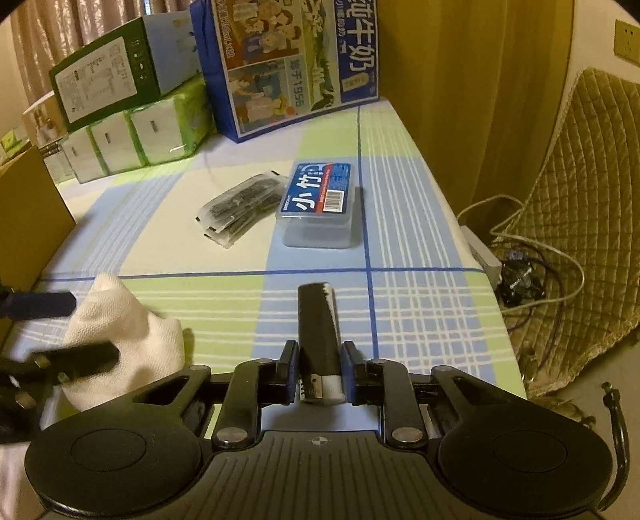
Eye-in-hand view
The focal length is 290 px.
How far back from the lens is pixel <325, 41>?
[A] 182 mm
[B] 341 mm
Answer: B
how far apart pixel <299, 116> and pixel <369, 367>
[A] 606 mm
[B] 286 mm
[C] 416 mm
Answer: C
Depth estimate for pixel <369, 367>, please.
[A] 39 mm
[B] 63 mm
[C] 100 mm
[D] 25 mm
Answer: C
